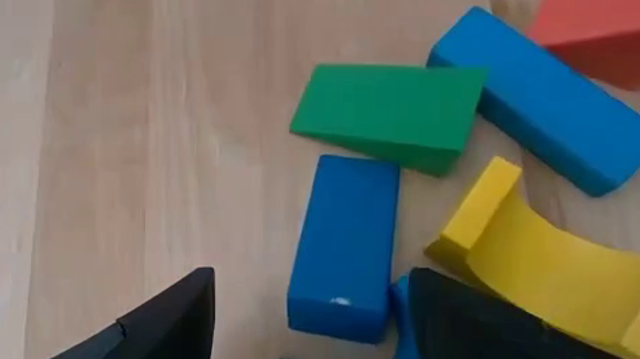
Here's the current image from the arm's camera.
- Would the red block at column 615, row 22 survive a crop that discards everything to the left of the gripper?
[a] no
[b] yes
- [b] yes
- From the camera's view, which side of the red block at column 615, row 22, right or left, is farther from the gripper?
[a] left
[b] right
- [b] right
